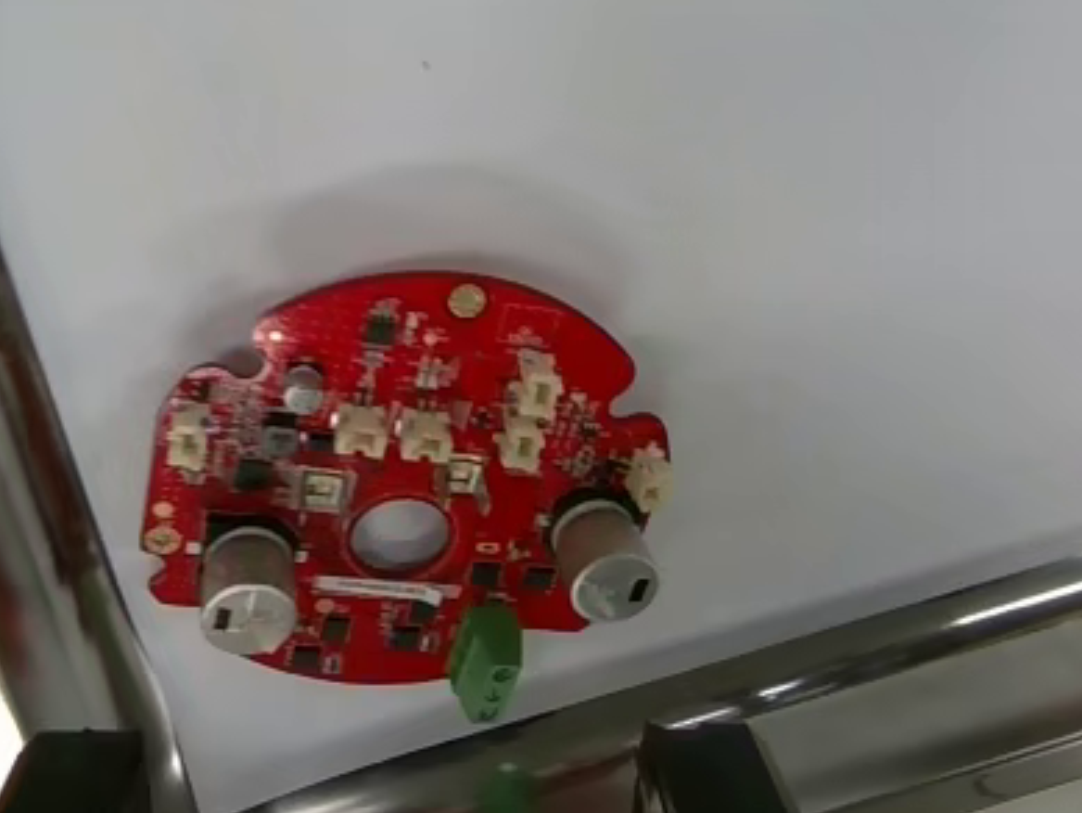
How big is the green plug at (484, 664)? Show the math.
Real size ~ 2.1 cm
Edges: (471, 719), (500, 605)
Apparent size = sqrt((500 - 471)**2 + (719 - 605)**2) = 118 px
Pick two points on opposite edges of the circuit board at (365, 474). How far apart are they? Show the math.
Real size ~ 8.9 cm
Edges: (153, 459), (661, 496)
Apparent size = sqrt((661 - 153)**2 + (496 - 459)**2) = 509 px
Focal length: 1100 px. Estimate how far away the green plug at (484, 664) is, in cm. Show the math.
Depth = focal length * real size / apparent size = 1100 * 2.1 / 118 = 19.6 cm
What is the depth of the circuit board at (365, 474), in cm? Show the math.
Depth = focal length * real size / apparent size = 1100 * 8.9 / 509 = 19.2 cm
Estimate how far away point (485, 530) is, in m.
0.198
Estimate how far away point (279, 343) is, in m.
0.175
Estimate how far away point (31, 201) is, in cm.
17.5
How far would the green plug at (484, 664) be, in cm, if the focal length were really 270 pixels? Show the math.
Depth = focal length * real size / apparent size = 270 * 2.1 / 118 = 4.8 cm
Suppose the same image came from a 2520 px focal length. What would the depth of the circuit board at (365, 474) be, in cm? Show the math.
Depth = focal length * real size / apparent size = 2520 * 8.9 / 509 = 44.1 cm
